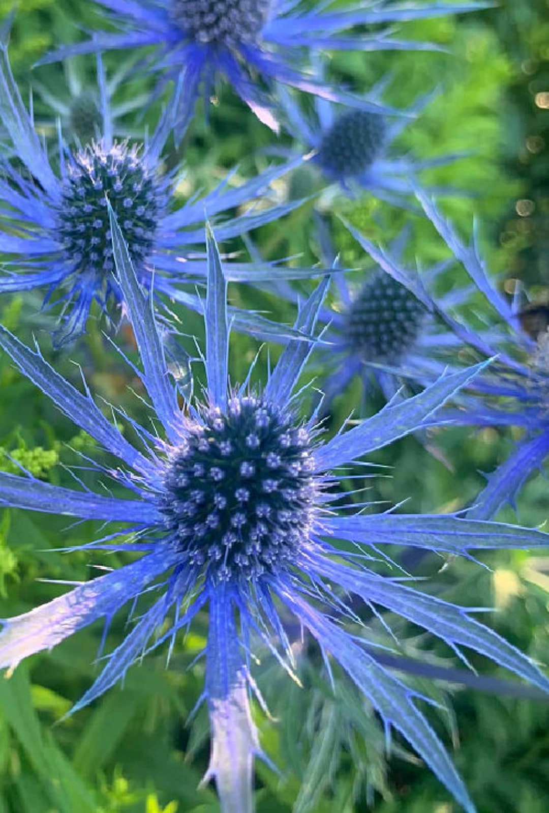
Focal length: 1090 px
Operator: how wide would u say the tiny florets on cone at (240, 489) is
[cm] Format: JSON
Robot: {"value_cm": 2.1}
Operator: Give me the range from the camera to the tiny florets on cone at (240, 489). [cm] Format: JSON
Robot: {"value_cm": 15.4}
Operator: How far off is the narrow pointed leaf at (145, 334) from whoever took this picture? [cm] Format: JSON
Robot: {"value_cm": 14.8}
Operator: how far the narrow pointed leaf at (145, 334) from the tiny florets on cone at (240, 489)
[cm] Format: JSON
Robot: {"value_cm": 2.6}
